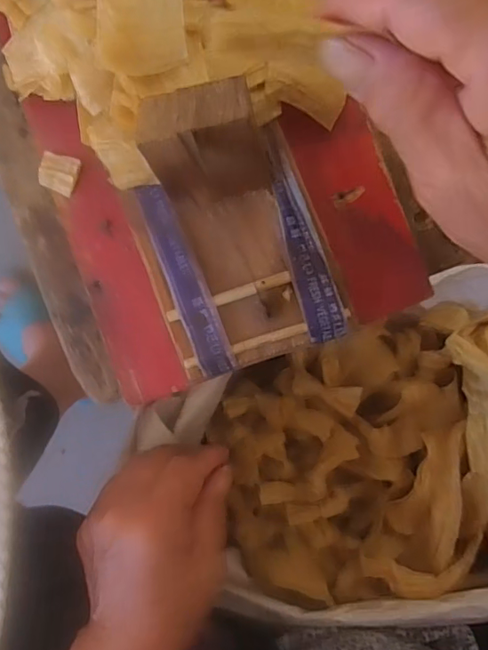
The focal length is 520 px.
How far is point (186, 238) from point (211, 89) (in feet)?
0.27

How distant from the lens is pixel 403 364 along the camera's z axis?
0.41 metres

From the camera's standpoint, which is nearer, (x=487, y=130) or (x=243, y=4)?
(x=487, y=130)

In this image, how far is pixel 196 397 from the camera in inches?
14.44

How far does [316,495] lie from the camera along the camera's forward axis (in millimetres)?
367

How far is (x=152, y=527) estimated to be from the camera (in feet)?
0.89

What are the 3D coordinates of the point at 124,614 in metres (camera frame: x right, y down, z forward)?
(-0.063, 0.152, 0.270)

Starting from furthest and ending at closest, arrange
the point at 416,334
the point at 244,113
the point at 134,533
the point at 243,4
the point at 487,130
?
the point at 416,334 > the point at 134,533 > the point at 243,4 > the point at 244,113 > the point at 487,130

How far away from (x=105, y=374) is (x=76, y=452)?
21.00 inches

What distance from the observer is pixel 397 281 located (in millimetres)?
267

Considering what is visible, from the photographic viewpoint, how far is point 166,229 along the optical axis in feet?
0.83

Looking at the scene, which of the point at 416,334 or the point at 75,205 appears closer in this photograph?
the point at 75,205

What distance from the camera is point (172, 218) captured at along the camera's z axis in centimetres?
25.3

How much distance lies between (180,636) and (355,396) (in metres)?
0.20

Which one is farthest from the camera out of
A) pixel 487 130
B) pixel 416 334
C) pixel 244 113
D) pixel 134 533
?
pixel 416 334

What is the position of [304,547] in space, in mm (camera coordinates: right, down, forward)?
(43, 161, 378)

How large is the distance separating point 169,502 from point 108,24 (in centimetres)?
23.1

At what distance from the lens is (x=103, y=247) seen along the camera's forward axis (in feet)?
0.92

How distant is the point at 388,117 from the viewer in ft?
0.54

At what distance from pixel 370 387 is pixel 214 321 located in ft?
0.63

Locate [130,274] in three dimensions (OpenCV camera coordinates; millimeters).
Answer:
(-62, -27, 279)

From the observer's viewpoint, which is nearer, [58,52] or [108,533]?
[58,52]
